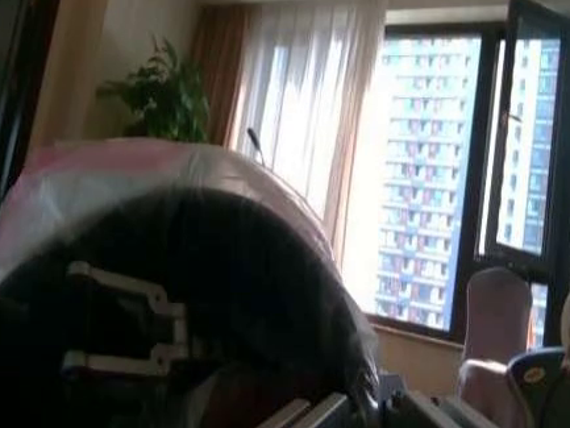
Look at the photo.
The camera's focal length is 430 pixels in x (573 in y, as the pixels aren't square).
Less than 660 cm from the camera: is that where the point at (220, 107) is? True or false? true
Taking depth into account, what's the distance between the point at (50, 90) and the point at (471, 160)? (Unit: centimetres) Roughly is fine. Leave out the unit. 300
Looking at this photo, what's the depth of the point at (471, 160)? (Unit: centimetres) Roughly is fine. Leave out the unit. 299
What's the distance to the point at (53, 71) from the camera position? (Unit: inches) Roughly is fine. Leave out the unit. 128
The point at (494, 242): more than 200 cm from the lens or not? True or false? true
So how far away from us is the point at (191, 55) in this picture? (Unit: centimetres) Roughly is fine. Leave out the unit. 387
